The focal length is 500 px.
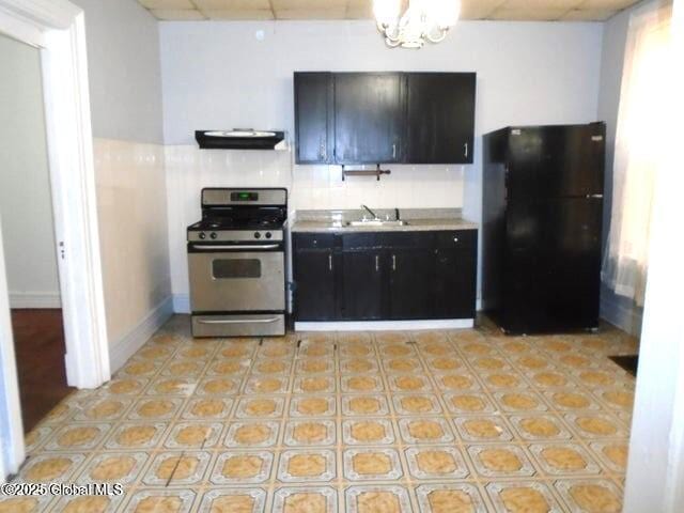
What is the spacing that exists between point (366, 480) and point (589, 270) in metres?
2.78

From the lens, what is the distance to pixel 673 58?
1.06 metres

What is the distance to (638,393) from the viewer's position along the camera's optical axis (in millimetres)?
1171

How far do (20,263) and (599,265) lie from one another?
5.29m

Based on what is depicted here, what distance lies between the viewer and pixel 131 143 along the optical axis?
3.82m

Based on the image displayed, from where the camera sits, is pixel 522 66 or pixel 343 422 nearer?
pixel 343 422

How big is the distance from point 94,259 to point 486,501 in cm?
258

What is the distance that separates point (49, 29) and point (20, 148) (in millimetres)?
2406

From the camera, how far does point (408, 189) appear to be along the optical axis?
15.2 feet

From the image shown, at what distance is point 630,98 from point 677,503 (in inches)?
139

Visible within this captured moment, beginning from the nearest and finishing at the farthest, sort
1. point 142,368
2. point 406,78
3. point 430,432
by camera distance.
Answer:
point 430,432, point 142,368, point 406,78

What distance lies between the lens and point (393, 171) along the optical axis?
181 inches

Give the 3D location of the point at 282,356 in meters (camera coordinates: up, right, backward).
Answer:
(-0.74, -0.44, -3.70)

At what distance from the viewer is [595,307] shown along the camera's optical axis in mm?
4070

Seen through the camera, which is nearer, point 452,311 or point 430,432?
point 430,432

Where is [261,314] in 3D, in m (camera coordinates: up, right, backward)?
(-0.48, -0.66, -4.07)

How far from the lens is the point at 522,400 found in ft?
9.71

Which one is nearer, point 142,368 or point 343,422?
point 343,422

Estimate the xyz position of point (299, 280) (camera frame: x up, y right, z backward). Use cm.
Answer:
(-20, -35, -413)

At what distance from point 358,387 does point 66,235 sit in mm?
2010

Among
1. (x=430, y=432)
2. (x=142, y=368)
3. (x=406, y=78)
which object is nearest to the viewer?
(x=430, y=432)

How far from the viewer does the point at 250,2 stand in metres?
3.89

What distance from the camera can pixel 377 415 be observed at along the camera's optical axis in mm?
2793
